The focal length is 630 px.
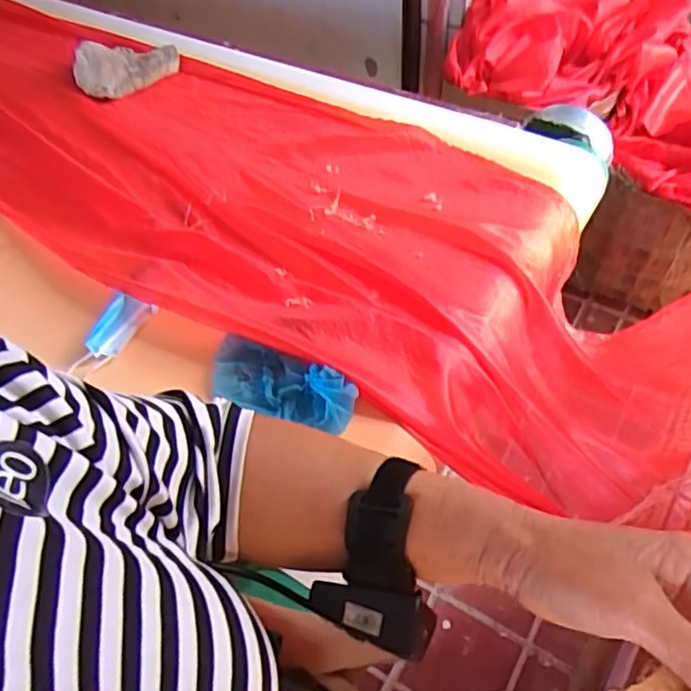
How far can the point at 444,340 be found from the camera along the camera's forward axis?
82.2cm

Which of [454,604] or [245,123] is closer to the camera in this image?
[245,123]

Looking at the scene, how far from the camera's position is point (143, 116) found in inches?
46.52

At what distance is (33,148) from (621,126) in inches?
51.32

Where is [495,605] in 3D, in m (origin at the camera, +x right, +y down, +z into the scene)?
(0.295, 0.511, 1.243)

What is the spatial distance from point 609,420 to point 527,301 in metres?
0.236

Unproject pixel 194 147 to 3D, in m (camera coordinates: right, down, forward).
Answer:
(-0.263, -0.346, 1.100)

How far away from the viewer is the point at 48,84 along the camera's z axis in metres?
1.253

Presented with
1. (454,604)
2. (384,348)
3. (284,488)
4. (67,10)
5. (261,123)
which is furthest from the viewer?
(67,10)

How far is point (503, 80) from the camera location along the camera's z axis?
1.544 meters

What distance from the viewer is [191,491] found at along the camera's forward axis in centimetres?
35.7

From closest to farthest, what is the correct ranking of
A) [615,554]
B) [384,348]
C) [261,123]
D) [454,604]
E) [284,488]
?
[615,554], [284,488], [384,348], [261,123], [454,604]

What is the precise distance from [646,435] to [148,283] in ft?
2.542

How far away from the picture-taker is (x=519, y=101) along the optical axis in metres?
1.501

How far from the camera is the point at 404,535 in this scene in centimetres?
34.9

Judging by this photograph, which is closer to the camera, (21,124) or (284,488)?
(284,488)

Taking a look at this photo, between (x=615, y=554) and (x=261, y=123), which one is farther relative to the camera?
(x=261, y=123)

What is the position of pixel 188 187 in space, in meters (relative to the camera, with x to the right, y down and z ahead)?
(-0.256, -0.259, 1.031)

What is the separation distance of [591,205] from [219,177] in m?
0.634

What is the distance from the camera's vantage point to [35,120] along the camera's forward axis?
1177 mm

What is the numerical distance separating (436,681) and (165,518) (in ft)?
3.556

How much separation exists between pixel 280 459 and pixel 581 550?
0.173m

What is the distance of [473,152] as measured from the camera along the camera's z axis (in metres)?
1.085
